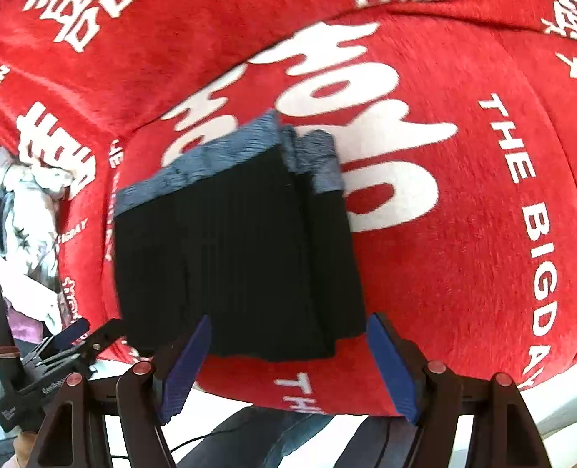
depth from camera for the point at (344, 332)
18.6 cm

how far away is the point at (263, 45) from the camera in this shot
26.3 cm

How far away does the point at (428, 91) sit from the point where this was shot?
20.3 cm

